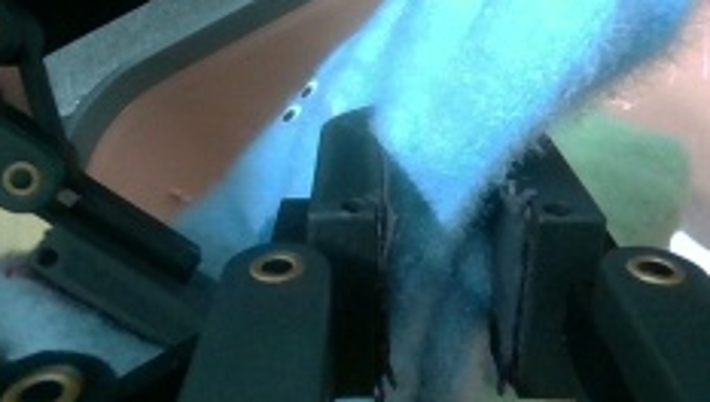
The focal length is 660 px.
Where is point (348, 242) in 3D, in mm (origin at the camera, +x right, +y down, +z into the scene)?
(-1, 4, 70)

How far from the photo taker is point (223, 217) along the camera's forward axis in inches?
4.20

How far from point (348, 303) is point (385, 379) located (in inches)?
0.55

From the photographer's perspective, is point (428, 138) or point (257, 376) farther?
point (428, 138)

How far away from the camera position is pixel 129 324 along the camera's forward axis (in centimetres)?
9.5

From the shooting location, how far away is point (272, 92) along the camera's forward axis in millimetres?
235

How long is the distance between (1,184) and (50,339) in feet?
0.077

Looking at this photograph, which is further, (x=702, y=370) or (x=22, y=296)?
(x=22, y=296)

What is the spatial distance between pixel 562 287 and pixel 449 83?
0.086ft

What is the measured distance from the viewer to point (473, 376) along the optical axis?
0.288 feet

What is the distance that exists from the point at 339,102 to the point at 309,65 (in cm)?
13.7

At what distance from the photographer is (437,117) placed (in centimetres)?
7.8

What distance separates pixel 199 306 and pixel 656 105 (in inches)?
7.77

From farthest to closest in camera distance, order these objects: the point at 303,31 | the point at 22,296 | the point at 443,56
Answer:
1. the point at 303,31
2. the point at 22,296
3. the point at 443,56

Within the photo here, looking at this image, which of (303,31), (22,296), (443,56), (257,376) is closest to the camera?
(257,376)

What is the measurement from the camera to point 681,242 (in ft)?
0.698

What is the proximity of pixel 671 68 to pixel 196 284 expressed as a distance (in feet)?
0.691

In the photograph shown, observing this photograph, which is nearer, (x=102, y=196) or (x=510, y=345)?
(x=510, y=345)

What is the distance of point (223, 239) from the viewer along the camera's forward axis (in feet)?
0.345

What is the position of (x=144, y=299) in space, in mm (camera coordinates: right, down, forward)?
(-29, 14, 94)

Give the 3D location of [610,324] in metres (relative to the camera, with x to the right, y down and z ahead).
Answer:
(0.025, 0.012, 0.065)

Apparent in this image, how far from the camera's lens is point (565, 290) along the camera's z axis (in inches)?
2.86

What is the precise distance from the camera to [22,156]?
0.096 metres
